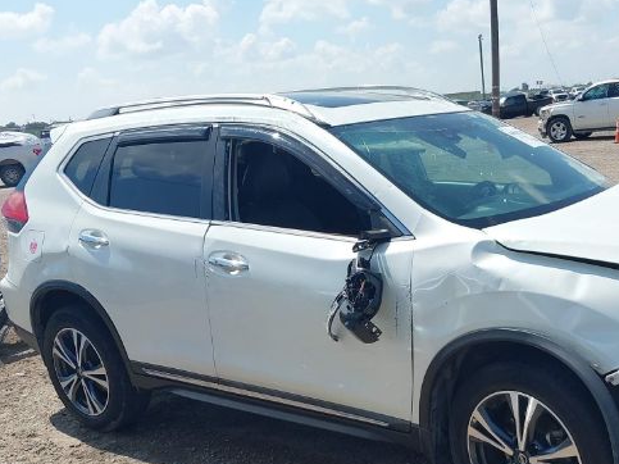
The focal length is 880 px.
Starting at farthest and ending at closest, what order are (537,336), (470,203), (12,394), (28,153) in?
(28,153)
(12,394)
(470,203)
(537,336)

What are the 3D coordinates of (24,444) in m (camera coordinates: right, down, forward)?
(-1.79, 1.34, 5.69)

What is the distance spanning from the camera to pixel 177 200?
497cm

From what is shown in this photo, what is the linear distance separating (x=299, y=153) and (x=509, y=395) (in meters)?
1.62

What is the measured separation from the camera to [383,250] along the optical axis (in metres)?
3.94

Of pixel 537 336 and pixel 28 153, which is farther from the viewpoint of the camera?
pixel 28 153

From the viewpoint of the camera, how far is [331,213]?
4.25 m

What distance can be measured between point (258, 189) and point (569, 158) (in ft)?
5.88

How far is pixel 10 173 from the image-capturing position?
29.2 metres

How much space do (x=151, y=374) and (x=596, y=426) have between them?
273 centimetres

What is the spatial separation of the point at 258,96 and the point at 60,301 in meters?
1.91

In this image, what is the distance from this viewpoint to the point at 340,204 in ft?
13.8

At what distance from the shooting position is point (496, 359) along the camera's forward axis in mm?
3623

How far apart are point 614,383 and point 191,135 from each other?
2747 mm

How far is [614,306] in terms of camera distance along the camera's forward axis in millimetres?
3215

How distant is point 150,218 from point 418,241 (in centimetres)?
180

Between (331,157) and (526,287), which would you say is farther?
(331,157)

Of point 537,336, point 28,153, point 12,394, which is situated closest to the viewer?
point 537,336

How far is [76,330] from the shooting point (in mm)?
5518

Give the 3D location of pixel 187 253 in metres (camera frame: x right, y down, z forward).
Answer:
(-0.64, 0.11, 4.74)

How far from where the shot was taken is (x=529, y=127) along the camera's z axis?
3743cm

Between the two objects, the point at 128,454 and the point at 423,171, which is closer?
the point at 423,171

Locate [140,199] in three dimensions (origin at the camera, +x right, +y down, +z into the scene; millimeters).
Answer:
(-957, -182, 5188)
